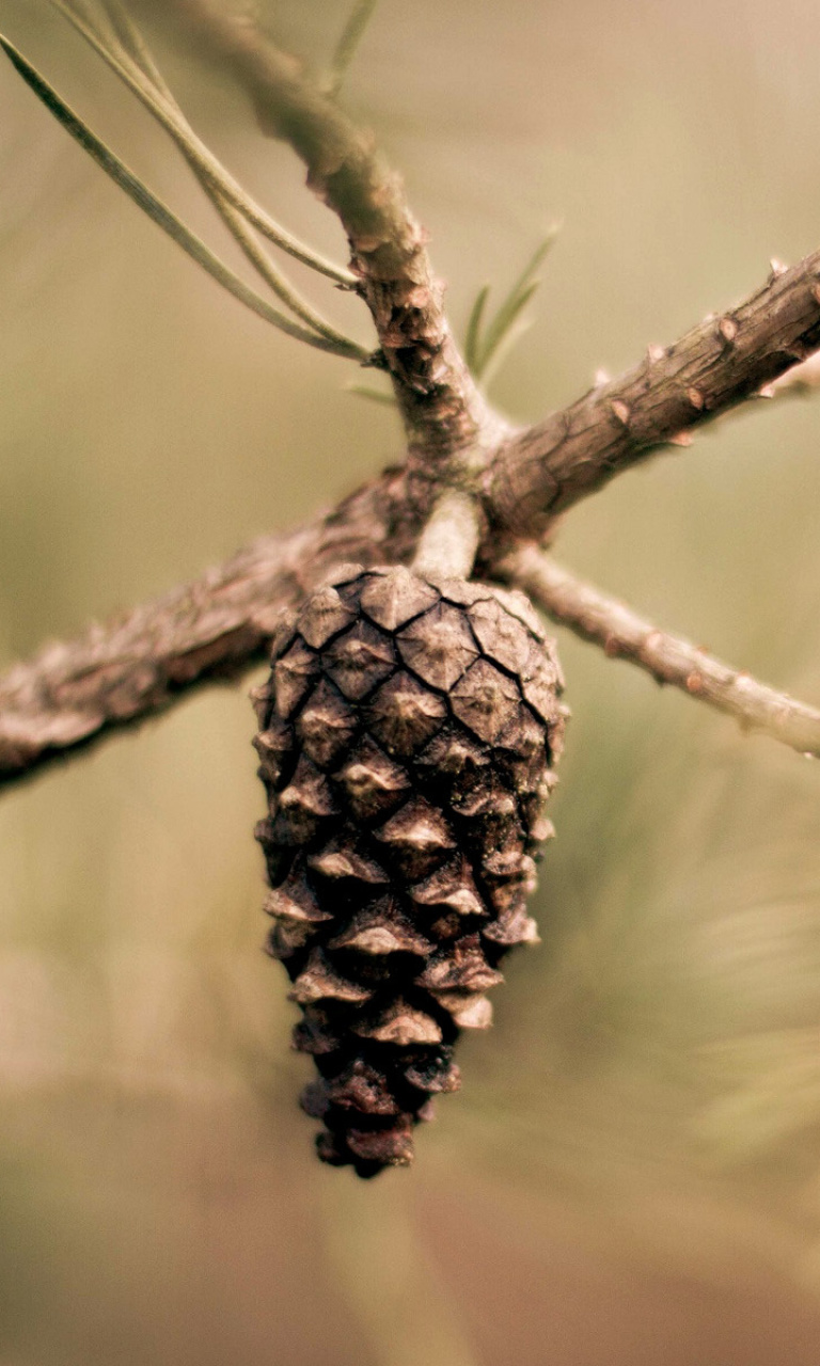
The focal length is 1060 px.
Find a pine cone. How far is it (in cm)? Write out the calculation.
Position in the image: (401, 832)
Opposite edges: (369, 1172), (423, 582)
Apparent size = sqrt((423 - 369)^2 + (1172 - 582)^2) = 592 px
Physical size ≈ 4.6 cm
Distance from the camera = focal length * physical size / apparent size = 1060 * 4.6 / 592 = 8.2 cm
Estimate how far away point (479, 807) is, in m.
0.08
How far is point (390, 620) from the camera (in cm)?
8.0
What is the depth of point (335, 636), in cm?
8.2
